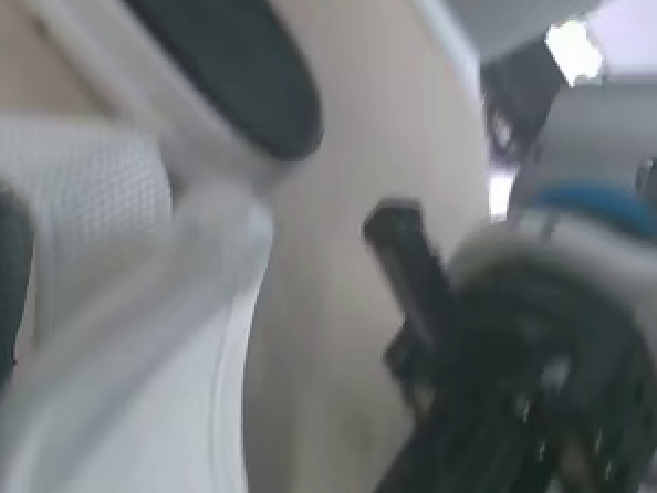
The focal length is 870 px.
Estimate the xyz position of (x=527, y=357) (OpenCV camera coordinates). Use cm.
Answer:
(4.6, 2.5, 20.7)

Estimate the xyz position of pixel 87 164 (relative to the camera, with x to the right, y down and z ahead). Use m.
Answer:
(-0.028, -0.010, 0.102)

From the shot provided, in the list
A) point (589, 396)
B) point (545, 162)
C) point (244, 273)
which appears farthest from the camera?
point (545, 162)

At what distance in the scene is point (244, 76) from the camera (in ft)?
0.742

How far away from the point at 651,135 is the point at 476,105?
357 mm

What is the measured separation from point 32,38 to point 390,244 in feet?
0.317

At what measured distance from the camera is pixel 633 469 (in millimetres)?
208

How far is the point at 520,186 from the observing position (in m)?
0.250

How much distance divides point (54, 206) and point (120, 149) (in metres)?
0.016

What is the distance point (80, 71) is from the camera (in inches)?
7.92

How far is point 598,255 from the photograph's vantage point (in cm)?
21.1

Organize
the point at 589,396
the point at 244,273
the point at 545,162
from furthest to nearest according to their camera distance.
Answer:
1. the point at 545,162
2. the point at 589,396
3. the point at 244,273

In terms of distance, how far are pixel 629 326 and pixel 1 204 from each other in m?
0.157

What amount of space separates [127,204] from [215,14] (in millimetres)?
136

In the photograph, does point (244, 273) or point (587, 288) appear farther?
point (587, 288)

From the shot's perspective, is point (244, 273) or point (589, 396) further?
point (589, 396)

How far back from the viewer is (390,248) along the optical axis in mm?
208

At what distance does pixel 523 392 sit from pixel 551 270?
1.22 inches

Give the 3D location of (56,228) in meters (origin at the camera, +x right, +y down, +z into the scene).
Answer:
(-0.030, -0.002, 0.095)

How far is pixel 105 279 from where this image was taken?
0.094m

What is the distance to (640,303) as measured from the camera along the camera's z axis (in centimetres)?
20.4

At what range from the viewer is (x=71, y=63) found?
7.86 inches
